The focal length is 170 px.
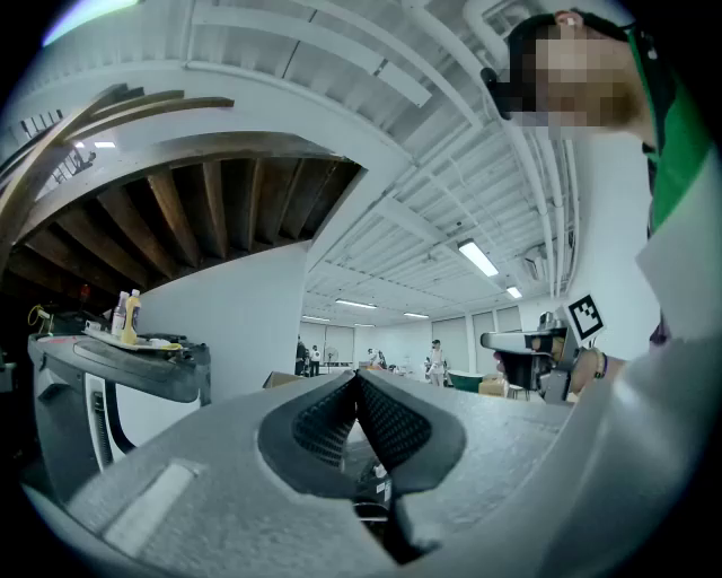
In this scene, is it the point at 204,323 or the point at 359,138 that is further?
the point at 204,323

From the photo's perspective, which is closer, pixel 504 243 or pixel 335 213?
pixel 335 213

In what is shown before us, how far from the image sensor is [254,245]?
1.70 m

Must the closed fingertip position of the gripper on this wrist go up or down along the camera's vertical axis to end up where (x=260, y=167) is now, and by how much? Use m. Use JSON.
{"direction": "up", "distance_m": 0.772}

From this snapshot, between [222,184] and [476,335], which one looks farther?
[476,335]

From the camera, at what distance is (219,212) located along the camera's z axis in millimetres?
973

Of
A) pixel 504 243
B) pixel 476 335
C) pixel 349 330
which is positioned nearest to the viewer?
pixel 504 243

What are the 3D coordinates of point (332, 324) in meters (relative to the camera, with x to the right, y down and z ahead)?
(-1.000, 1.395, 6.244)

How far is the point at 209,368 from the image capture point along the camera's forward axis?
1036 millimetres

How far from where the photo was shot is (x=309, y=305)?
17.637ft

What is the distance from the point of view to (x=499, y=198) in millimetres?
1412

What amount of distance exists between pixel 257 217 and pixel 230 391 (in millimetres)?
1691

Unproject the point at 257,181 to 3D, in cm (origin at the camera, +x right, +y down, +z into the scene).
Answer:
(-66.4, -69.9, 91.8)

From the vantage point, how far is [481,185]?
52.61 inches

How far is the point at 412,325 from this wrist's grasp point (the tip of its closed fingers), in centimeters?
635.2

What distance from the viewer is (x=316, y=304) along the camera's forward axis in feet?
17.34

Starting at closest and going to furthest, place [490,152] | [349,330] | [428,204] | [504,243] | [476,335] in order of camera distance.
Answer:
[490,152] → [428,204] → [504,243] → [476,335] → [349,330]

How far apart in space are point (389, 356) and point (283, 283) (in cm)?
530.8

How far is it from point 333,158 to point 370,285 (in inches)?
118.14

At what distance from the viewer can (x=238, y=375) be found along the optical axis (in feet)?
4.47

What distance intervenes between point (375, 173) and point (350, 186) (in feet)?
1.02

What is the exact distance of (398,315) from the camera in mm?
5643

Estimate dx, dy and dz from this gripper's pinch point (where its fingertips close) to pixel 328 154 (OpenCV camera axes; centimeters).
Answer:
(-20.2, -91.4, 81.8)

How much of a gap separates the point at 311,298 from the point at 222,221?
3.97 metres

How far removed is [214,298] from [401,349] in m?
5.85

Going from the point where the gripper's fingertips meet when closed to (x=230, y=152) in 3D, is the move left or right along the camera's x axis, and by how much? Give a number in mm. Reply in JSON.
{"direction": "left", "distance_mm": 624}

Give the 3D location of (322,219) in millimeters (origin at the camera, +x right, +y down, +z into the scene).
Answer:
(-433, -798, 1903)
